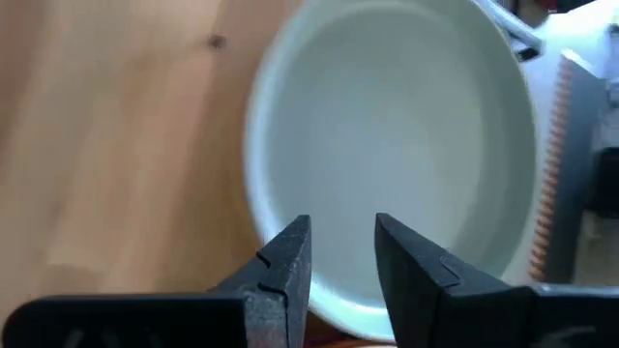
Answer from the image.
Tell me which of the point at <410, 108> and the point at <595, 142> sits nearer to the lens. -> The point at <410, 108> is in front.
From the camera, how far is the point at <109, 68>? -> That's 25.8 cm.
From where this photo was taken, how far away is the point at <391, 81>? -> The point at <391, 81> sits about 18.0 cm away.
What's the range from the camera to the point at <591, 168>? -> 211.6 cm or so.
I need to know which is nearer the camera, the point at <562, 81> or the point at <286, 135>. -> Pretty sure it's the point at <286, 135>.
